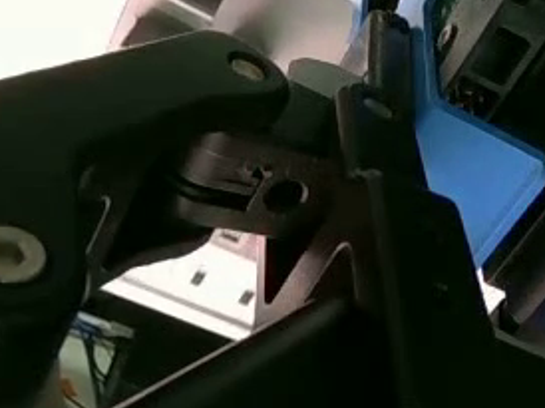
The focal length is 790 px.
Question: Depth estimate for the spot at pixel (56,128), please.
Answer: 3.5 inches

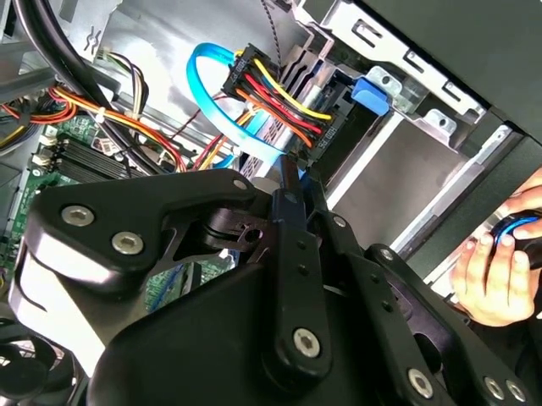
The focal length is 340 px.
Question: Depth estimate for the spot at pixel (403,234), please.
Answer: 6.9 inches

